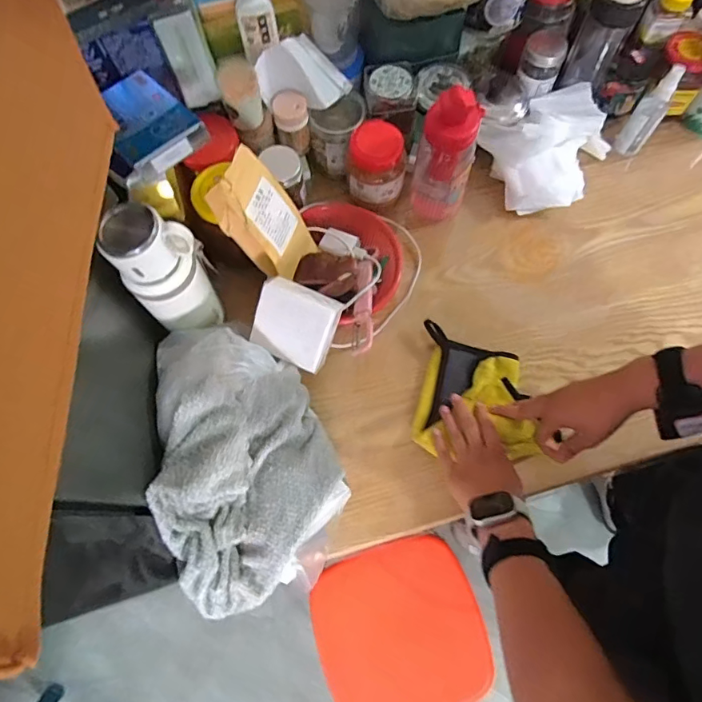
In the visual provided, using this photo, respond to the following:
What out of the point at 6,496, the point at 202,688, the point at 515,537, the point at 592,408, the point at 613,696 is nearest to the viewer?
the point at 6,496

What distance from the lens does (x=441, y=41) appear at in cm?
69.8

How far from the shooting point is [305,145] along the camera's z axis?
27.53 inches

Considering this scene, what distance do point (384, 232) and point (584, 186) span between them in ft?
1.09

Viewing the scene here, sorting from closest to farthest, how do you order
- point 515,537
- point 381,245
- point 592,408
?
point 515,537 → point 592,408 → point 381,245

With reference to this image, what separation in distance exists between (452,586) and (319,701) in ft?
1.85

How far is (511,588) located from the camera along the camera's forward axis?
0.39m

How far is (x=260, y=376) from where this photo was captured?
0.56 metres

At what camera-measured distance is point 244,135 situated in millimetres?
661

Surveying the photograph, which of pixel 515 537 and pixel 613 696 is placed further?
pixel 515 537

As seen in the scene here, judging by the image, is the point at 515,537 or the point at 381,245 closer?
the point at 515,537

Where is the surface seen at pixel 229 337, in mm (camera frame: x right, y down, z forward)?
(-145, -17, 576)

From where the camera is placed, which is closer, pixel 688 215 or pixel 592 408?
pixel 592 408

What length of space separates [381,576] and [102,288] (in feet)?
2.17

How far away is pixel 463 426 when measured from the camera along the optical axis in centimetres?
59.9

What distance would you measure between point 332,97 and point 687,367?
0.55 m

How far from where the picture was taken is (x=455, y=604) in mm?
857

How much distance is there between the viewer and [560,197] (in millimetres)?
713

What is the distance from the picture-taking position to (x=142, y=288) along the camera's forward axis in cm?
52.1

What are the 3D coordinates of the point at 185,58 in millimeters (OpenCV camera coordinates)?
(-195, -344, 570)

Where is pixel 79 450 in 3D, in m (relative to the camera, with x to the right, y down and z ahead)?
(-0.261, 0.096, 0.467)

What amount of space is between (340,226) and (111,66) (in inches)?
12.90

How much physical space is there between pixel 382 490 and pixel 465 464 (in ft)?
0.39
